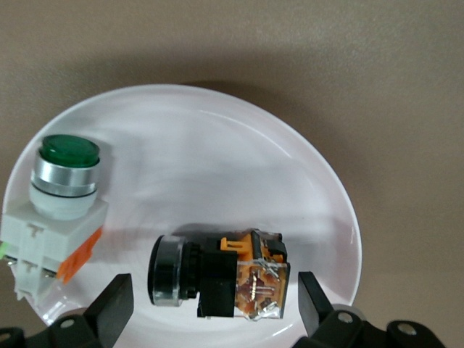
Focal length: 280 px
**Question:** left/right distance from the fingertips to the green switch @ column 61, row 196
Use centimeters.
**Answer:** left: 6.5

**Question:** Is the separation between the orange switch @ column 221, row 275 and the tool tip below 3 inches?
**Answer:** Yes.

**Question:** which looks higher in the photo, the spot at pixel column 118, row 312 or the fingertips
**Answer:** The fingertips.

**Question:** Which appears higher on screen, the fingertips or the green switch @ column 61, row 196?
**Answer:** The green switch @ column 61, row 196.

